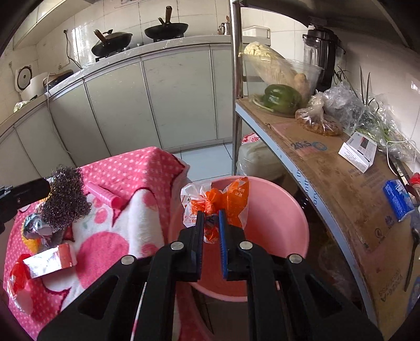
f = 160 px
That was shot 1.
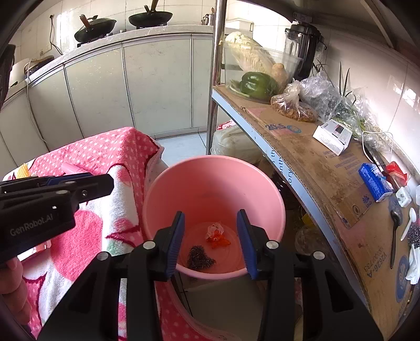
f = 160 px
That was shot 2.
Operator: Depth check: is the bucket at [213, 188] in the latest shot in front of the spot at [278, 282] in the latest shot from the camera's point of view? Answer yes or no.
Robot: no
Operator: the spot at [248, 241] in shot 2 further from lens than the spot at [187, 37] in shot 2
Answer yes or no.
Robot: no
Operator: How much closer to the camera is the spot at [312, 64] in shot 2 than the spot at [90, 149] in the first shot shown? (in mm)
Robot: 615mm
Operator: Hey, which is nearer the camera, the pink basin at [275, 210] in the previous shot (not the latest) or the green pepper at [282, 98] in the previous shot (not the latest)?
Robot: the pink basin
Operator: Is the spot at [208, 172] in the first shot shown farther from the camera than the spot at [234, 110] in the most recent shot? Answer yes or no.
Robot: yes
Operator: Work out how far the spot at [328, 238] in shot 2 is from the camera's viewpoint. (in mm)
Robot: around 168mm
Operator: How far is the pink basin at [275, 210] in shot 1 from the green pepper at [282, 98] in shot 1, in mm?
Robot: around 270mm
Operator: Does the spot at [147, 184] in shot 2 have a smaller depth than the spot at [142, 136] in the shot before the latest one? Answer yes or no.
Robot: yes
